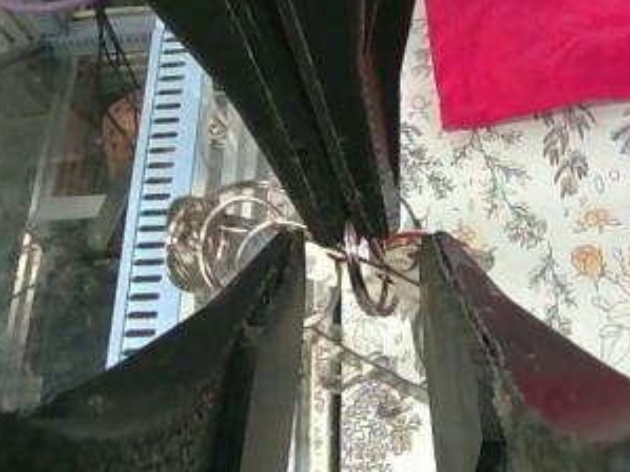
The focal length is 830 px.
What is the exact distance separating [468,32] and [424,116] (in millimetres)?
61

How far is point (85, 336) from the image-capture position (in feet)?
1.63

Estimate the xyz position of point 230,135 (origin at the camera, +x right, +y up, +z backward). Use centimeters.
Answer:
(-5.4, 6.5, -53.1)

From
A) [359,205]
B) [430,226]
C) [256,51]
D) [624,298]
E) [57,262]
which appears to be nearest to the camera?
[256,51]

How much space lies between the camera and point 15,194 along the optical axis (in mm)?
543

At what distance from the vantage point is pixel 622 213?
0.47m

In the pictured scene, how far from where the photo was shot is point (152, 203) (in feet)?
1.72

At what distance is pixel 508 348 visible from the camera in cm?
9.1

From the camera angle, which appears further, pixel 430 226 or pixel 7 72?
pixel 7 72

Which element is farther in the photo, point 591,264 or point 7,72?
point 7,72

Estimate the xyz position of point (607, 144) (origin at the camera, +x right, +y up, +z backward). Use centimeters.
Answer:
(17.7, 5.5, -48.5)

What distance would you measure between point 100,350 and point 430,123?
0.782 feet

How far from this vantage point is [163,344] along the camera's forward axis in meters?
0.10

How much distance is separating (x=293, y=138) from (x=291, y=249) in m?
0.02

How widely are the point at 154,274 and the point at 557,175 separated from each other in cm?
24.7

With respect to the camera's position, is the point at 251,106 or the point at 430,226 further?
the point at 430,226

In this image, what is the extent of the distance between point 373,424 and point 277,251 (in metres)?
0.33

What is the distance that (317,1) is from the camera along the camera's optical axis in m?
0.11

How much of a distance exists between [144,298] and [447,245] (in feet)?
1.26

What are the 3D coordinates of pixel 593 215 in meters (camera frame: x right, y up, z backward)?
(0.161, 0.012, -0.470)

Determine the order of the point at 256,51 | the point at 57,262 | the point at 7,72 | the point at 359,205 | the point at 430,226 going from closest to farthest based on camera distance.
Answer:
the point at 256,51 < the point at 359,205 < the point at 430,226 < the point at 57,262 < the point at 7,72

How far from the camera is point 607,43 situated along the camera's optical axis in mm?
486

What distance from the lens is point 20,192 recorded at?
1.783 ft
